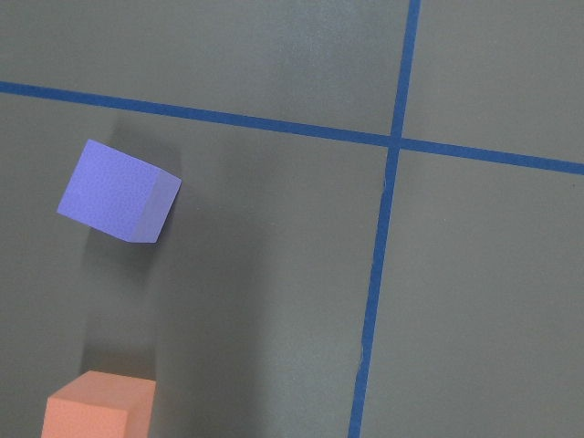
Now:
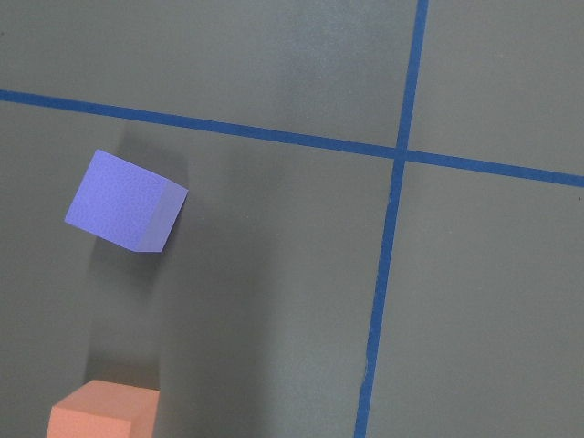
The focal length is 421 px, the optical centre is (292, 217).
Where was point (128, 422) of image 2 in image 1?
[124, 412]
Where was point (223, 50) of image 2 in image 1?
[215, 38]
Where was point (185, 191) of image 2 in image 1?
[179, 181]
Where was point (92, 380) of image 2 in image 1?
[88, 371]
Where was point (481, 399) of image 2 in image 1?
[475, 385]
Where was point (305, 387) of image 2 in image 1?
[301, 375]
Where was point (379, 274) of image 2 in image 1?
[374, 262]
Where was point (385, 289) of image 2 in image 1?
[380, 277]
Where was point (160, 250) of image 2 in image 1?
[154, 241]
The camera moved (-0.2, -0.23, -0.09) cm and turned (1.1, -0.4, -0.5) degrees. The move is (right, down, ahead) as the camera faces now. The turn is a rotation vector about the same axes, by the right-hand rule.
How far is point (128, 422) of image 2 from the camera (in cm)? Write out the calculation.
Match in image 1: (124, 412)
Lens distortion: small
Without the rotation = (124, 412) rotated by (-1.1, 0.4, 0.5) degrees = (124, 420)
Shift in x = 124 - 128 = -4 px, too small to triangulate
Depth by eye ≈ 30.4 cm
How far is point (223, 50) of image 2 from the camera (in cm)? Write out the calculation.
Match in image 1: (215, 38)
Lens distortion: small
Without the rotation = (215, 38) rotated by (-1.1, 0.4, 0.5) degrees = (220, 47)
Shift in x = 220 - 223 = -3 px, too small to triangulate
Depth by eye ≈ 38.4 cm
